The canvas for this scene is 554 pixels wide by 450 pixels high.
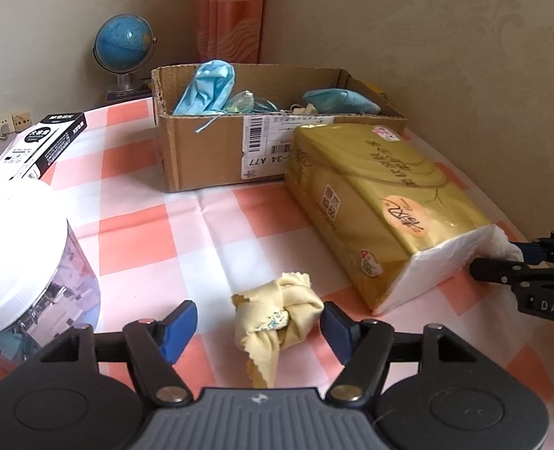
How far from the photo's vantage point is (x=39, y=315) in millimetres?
99

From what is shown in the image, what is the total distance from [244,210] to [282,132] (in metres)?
0.07

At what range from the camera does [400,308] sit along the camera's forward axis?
179 millimetres

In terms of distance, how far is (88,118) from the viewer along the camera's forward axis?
12.54 inches

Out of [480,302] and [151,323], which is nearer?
[151,323]

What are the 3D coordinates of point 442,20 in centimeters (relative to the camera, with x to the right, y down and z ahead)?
(23.4, -28.4, 28.9)

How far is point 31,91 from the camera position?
76.8 cm

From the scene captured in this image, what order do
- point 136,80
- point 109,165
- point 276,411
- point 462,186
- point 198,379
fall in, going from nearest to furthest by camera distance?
point 276,411 < point 198,379 < point 109,165 < point 462,186 < point 136,80

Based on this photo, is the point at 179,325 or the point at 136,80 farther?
the point at 136,80

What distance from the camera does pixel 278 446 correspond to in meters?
0.04

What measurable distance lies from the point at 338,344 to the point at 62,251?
130 millimetres

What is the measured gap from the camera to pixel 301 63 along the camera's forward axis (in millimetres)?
623

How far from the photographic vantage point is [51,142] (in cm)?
24.1

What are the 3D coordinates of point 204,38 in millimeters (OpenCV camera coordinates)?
(-210, -572, 758)

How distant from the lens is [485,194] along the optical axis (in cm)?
31.7

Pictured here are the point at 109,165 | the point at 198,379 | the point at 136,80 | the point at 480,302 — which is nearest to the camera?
the point at 198,379

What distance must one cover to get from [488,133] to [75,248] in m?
0.43

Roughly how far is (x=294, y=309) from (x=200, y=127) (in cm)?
13.6

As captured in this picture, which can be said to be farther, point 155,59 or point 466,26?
point 155,59

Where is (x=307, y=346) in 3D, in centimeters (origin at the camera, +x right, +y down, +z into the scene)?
(1.8, 6.7, 15.4)

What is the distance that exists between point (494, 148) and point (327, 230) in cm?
27.7

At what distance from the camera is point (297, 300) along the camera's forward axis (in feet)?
0.45

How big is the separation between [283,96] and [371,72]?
8.76 inches
